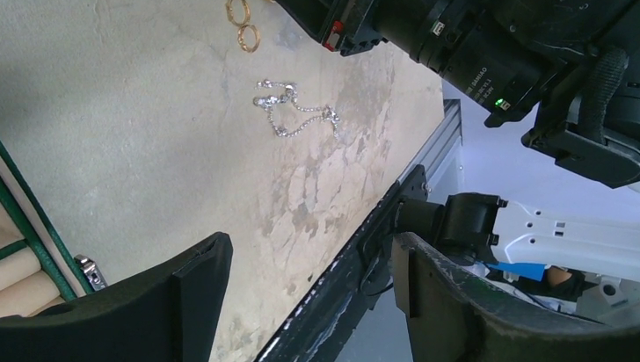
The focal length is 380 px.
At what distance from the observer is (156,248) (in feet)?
0.853

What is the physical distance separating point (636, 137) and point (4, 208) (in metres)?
0.294

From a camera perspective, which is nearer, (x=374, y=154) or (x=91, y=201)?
(x=91, y=201)

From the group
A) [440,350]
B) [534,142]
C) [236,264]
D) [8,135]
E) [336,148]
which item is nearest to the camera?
[440,350]

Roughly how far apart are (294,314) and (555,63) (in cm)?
32.2

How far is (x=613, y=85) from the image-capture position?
0.588 feet

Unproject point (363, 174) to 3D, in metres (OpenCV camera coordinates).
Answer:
(0.055, -0.008, 0.472)

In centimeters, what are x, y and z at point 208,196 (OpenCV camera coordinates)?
(-8.4, 1.2, 28.8)

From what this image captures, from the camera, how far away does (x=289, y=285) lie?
38.2 cm

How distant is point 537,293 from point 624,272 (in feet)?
3.705

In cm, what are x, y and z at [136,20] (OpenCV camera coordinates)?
(-11.0, -9.6, 22.8)

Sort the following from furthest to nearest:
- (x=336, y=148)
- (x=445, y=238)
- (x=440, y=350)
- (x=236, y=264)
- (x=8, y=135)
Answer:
(x=445, y=238) → (x=336, y=148) → (x=236, y=264) → (x=8, y=135) → (x=440, y=350)

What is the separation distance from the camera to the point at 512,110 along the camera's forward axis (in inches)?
8.62

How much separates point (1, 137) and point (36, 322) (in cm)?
17.5

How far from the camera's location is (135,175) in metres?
0.242

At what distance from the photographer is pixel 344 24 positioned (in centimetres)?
23.8

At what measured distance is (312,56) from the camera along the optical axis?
0.360m

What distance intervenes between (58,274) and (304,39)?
269 mm

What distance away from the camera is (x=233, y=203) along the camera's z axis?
1.012 ft

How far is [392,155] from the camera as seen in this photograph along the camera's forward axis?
0.529m

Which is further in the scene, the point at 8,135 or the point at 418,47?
the point at 418,47

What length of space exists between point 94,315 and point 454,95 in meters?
0.726

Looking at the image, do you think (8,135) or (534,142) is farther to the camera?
(534,142)
